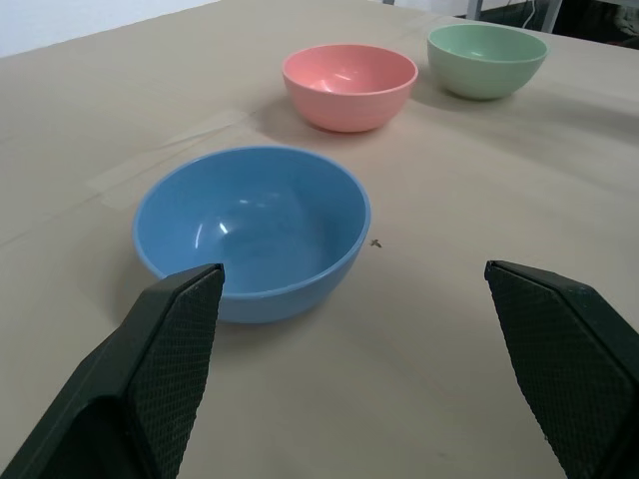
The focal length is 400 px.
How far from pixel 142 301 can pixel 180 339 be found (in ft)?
0.035

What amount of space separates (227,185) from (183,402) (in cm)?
22.7

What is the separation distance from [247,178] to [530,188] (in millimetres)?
246

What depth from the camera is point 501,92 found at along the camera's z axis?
0.440 meters

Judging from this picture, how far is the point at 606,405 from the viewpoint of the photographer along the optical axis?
62 millimetres

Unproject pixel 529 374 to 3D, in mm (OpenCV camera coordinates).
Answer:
(45, 29, 83)

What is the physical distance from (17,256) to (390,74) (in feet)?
1.241

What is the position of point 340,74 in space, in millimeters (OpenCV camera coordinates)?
(25, -193, 454)

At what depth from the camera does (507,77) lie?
41.7 cm

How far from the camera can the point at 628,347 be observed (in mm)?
62

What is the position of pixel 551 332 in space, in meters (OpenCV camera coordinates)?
(0.045, 0.018, 0.075)

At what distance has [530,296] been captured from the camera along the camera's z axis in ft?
0.272

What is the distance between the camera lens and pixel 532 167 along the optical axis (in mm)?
368

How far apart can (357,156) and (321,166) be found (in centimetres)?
11.6

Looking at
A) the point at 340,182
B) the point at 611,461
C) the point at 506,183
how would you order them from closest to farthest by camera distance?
1. the point at 611,461
2. the point at 340,182
3. the point at 506,183

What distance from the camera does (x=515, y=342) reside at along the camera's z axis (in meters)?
0.089

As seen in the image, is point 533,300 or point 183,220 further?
point 183,220

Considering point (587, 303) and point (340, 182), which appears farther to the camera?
point (340, 182)

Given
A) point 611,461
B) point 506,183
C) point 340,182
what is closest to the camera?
point 611,461

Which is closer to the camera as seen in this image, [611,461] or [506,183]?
[611,461]

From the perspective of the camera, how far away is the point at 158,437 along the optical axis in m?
0.064

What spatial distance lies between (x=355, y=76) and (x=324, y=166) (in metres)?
0.232

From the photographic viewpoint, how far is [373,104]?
1.163 ft
